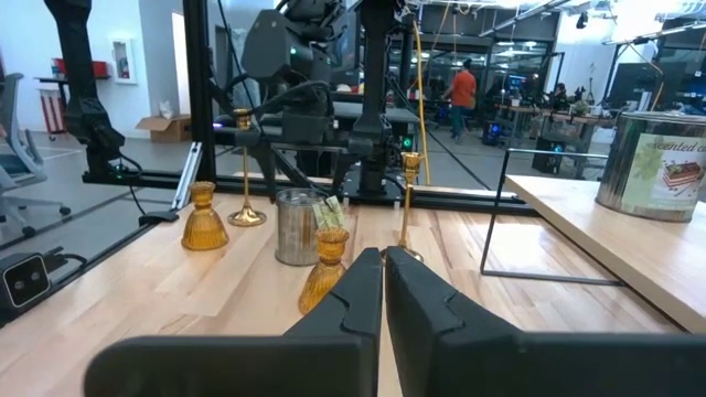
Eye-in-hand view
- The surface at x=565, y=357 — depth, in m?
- 0.035 meters.
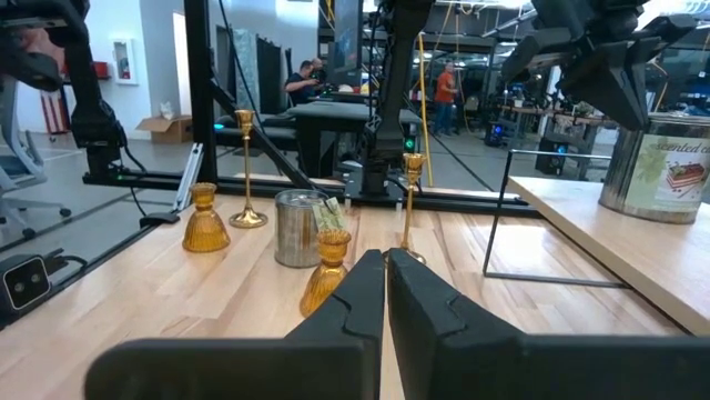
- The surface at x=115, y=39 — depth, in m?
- 4.716 meters.
